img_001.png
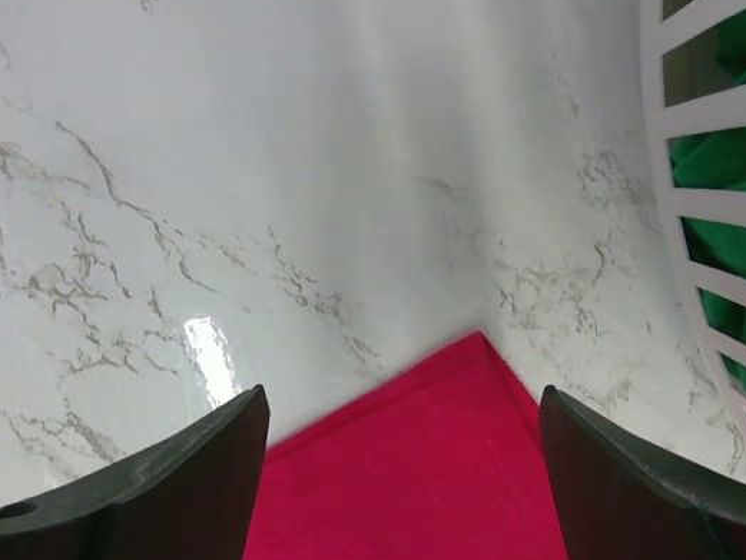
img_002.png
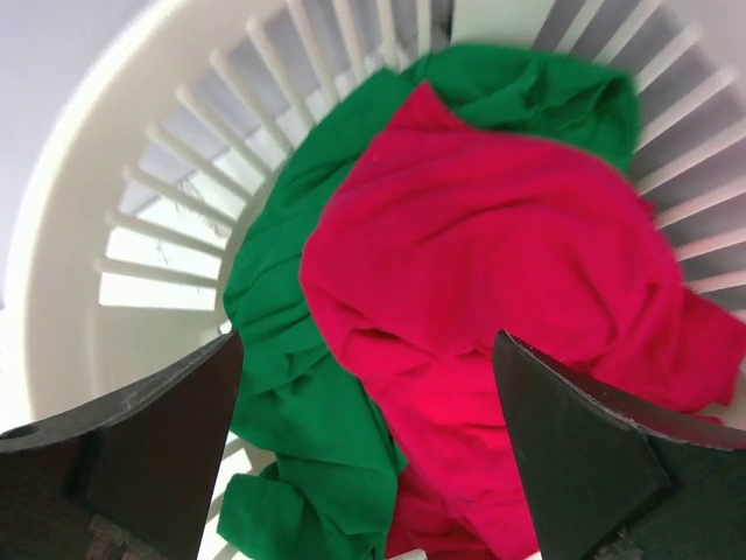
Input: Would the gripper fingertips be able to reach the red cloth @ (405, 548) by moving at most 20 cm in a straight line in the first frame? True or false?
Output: true
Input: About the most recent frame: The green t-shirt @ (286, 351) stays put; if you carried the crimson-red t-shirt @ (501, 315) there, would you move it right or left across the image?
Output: left
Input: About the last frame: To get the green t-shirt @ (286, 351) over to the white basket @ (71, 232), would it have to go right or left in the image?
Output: left
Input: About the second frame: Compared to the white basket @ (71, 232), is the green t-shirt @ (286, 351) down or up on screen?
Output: down
